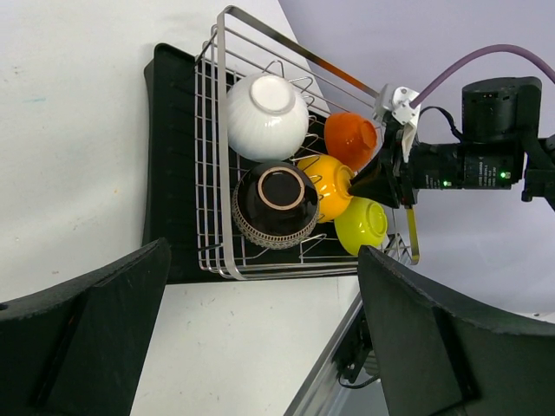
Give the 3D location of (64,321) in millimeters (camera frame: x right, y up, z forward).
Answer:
(-49, -26, 77)

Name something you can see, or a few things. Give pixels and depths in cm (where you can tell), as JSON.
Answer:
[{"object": "black tray", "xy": [169, 156], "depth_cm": 41.0}, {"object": "rack", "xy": [217, 130]}]

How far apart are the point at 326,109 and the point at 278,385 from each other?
1.785 ft

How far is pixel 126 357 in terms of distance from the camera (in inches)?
4.26

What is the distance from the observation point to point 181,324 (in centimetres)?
41.9

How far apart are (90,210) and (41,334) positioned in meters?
0.339

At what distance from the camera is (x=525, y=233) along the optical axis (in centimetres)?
69.2

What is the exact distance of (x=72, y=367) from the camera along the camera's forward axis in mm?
80

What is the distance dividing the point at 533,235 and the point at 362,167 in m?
0.396

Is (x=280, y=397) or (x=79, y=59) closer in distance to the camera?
(x=79, y=59)

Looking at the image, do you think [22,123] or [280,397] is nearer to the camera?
[22,123]

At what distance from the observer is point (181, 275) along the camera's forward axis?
39.1cm

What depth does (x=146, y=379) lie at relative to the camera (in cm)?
37.9

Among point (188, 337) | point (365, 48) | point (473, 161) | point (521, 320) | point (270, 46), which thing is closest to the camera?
point (521, 320)

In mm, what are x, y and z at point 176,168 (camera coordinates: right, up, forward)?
(-122, 51, 414)

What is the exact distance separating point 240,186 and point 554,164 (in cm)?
33.5

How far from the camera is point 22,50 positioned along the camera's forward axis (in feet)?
1.155

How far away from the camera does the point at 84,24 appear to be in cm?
40.2
